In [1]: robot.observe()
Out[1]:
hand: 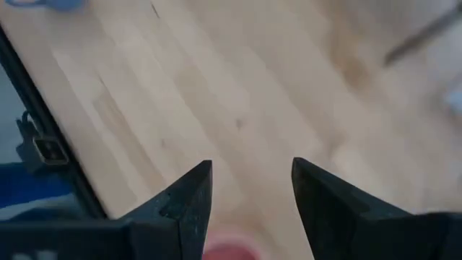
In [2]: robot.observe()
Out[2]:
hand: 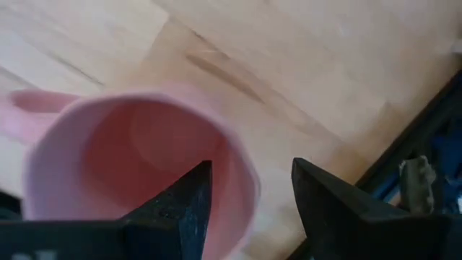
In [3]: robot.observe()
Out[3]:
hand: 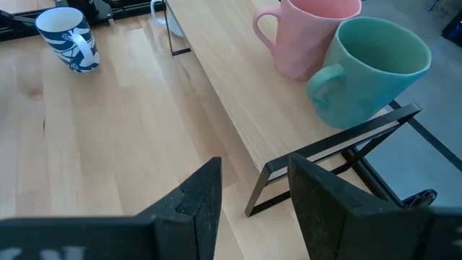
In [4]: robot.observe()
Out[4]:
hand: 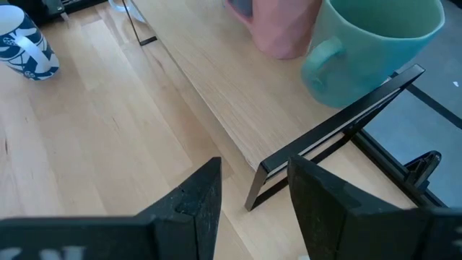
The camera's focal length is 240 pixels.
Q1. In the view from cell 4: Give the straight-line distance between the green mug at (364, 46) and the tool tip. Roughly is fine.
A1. 14 centimeters

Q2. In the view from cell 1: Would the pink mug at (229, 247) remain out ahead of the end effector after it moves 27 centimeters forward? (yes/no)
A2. No

